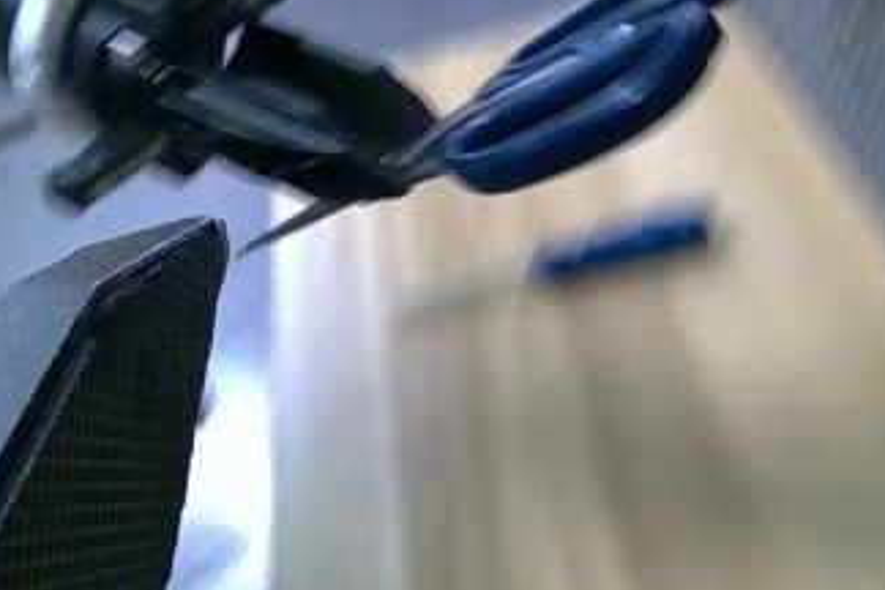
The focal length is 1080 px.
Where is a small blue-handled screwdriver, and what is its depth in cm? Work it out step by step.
Position in the image: (678, 228)
Edge pixels: (427, 293), (710, 220)
Size in pixels = √((710 − 427)² + (293 − 220)²) = 292 px
Real size ≈ 13.6 cm
Distance = focal length × real size / size in pixels = 1080 × 13.6 / 292 = 50.3 cm
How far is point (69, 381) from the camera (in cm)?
6.9
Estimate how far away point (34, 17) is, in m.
0.301
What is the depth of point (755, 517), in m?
0.382
